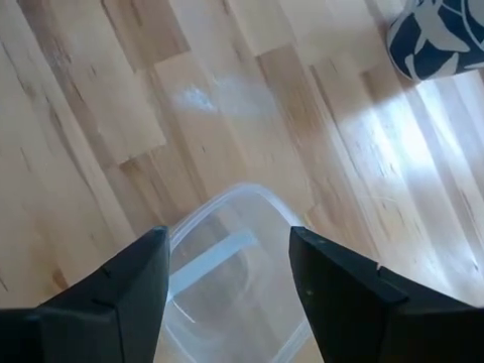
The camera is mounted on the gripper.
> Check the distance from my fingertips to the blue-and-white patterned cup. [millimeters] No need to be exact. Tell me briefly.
I estimate 249 millimetres.
